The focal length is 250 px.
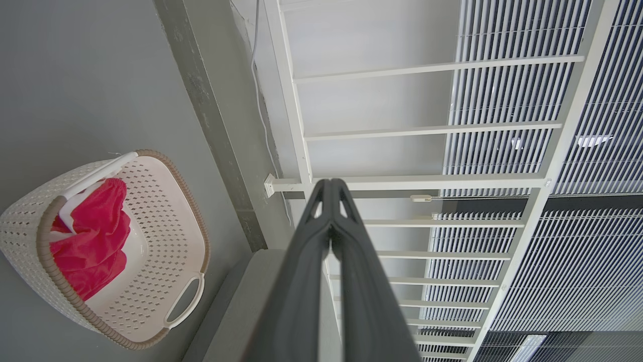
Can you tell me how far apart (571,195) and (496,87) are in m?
0.631

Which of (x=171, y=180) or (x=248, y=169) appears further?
(x=248, y=169)

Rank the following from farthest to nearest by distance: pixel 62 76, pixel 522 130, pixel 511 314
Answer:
pixel 511 314 > pixel 522 130 > pixel 62 76

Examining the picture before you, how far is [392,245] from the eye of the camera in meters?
1.178

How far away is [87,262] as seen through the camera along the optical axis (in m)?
0.301

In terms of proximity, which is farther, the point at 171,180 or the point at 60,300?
the point at 171,180

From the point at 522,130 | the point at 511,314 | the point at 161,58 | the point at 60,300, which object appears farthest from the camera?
the point at 511,314

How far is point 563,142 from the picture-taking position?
2.286 feet

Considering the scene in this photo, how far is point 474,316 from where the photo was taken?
1.240 m

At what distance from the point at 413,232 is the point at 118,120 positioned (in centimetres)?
111.4

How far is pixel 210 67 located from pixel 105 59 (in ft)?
0.789

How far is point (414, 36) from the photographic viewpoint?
0.845 metres

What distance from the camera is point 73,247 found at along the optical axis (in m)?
0.285

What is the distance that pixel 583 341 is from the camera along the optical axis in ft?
4.338

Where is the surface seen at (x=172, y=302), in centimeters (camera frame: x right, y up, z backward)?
(-27.2, -23.7, -43.7)

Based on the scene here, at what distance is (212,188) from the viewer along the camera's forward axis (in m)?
0.758

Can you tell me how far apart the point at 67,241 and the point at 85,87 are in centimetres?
28.7

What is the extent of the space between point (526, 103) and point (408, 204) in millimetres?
598

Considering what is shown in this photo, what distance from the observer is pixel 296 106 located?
0.778 m

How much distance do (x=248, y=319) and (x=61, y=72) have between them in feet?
2.031

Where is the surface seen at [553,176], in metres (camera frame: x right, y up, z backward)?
(0.750, -0.012, -0.758)

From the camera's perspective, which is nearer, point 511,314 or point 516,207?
point 516,207

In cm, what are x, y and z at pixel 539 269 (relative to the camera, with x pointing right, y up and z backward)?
(101.0, -44.6, -108.2)
